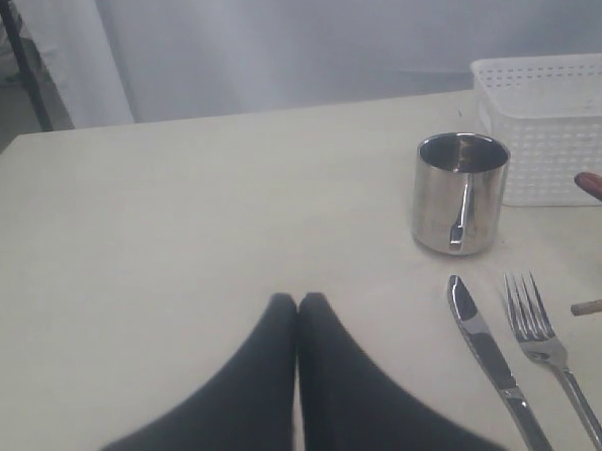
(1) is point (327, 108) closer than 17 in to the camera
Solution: No
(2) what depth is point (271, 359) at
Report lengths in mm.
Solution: 84 mm
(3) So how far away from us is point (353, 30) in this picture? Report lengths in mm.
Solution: 750 mm
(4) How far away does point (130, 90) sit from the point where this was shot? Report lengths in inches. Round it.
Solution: 31 in
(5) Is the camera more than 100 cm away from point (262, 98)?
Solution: No
